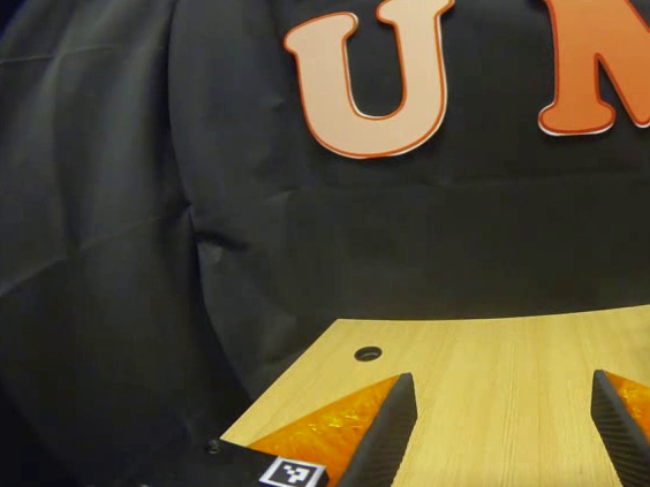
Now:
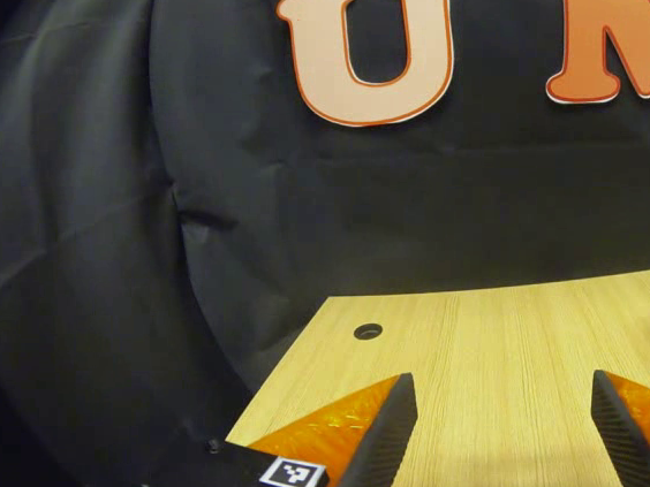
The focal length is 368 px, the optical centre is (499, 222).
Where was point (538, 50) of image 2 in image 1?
[530, 80]
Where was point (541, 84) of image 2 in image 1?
[533, 116]
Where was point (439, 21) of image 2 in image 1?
[432, 54]
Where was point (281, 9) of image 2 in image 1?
[288, 42]
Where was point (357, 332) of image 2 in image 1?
[359, 353]
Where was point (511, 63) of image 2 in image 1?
[503, 95]
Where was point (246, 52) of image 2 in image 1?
[257, 84]
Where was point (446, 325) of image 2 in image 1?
[442, 351]
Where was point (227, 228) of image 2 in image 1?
[240, 250]
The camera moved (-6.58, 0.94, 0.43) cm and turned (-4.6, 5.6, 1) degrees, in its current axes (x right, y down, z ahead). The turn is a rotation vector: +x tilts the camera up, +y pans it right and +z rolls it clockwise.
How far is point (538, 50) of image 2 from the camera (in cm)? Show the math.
Match in image 1: (530, 80)
Lens distortion: too large to triangulate
Depth ≈ 49.6 cm
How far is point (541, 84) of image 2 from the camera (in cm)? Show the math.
Match in image 1: (533, 116)
Lens distortion: too large to triangulate
Depth ≈ 52.4 cm
